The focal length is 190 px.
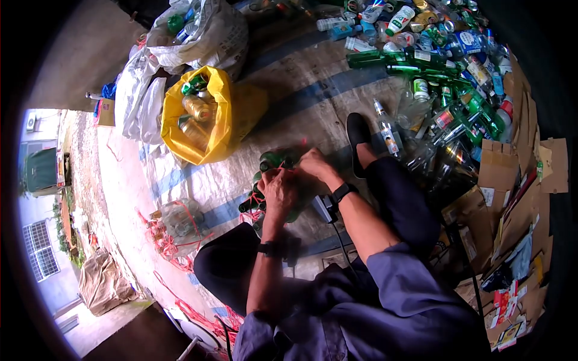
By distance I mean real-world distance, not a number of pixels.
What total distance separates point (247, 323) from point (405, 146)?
0.781 meters

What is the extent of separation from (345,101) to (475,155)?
2.037 ft

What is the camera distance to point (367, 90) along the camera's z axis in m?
0.685

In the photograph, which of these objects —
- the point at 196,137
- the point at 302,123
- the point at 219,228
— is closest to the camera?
the point at 196,137

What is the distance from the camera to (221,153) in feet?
1.855

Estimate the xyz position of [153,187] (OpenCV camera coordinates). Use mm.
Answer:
(-914, 43, 878)

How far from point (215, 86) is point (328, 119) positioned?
1.483 ft

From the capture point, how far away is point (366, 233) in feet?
1.031

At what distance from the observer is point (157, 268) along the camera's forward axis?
988mm

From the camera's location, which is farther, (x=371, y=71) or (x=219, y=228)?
(x=219, y=228)

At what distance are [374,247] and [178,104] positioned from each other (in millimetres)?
830

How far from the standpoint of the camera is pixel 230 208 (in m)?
0.807

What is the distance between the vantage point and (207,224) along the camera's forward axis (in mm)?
852

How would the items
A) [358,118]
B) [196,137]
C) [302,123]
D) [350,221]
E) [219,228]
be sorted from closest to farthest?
1. [350,221]
2. [196,137]
3. [358,118]
4. [302,123]
5. [219,228]

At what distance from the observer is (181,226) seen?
69.7 cm

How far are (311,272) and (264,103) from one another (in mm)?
774

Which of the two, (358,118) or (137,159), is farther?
(137,159)

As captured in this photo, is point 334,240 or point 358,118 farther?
point 334,240

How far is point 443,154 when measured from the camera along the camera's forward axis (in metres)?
0.600

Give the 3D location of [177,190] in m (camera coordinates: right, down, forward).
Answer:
(-0.681, 0.052, 0.852)

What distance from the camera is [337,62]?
69.2 cm

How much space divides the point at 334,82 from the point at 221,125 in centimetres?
48.8

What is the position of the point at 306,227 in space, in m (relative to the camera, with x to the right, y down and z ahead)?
(0.020, 0.197, 0.762)
